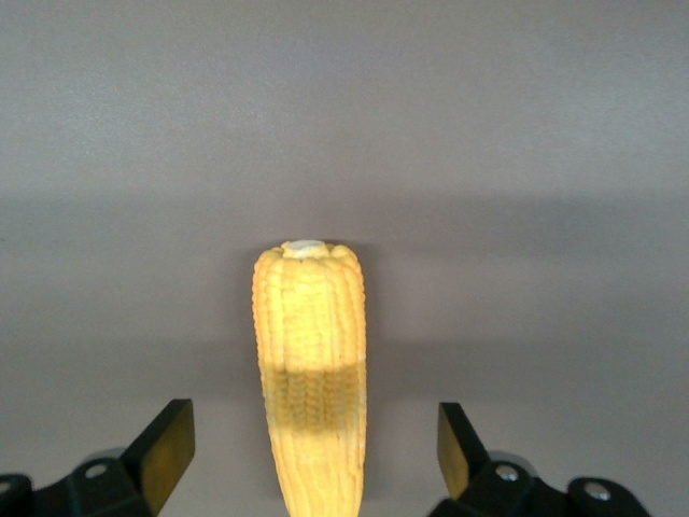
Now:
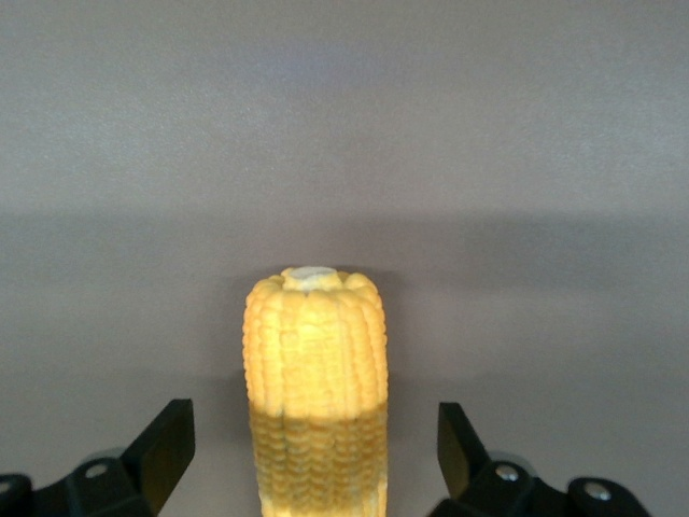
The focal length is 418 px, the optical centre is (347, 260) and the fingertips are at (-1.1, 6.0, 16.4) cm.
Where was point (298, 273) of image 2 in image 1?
[295, 245]
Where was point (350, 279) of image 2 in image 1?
[335, 249]
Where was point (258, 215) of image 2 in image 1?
[262, 199]
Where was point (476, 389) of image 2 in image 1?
[456, 348]
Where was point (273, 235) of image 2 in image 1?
[274, 215]
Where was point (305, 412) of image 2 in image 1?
[301, 351]
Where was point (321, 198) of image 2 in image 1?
[314, 184]
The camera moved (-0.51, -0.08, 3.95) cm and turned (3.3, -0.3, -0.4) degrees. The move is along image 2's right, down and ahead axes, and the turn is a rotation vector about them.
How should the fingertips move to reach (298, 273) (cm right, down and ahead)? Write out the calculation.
Match in image 1: (295, 245)
Lens distortion: small
Corrected for the turn = (295, 245) rotated by (-3.3, 0.3, 0.4) degrees = (297, 269)
Parallax in y = 269 - 273 = -4 px, too small to triangulate
Estimated depth ~ 14.4 cm
Right of the camera = (x - centre x) * depth / focal length = (298 - 347) * 14.4 / 418 = -1.7 cm
Down from the camera = (y - centre y) * depth / focal length = (273 - 260) * 14.4 / 418 = 0.4 cm
Offset = (right, down, depth) - fingertips = (-1.7, 0.4, 14.4) - (-1.1, 6.0, 16.4) = (-0.6, -5.6, -2.0) cm
Between the fingers? no
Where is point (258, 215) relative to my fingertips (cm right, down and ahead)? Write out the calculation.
Match in image 1: (262, 199)
Lens distortion: small
Corrected for the turn = (262, 199) rotated by (-3.3, 0.3, 0.4) degrees = (265, 223)
Parallax in y = 223 - 215 = 8 px, too small to triangulate
Estimated depth ~ 16.7 cm
Right of the camera = (x - centre x) * depth / focal length = (258 - 347) * 16.7 / 418 = -3.6 cm
Down from the camera = (y - centre y) * depth / focal length = (215 - 260) * 16.7 / 418 = -1.8 cm
Offset = (right, down, depth) - fingertips = (-3.6, -1.8, 16.7) - (-1.1, 6.0, 16.4) = (-2.5, -7.8, 0.3) cm
Between the fingers? no
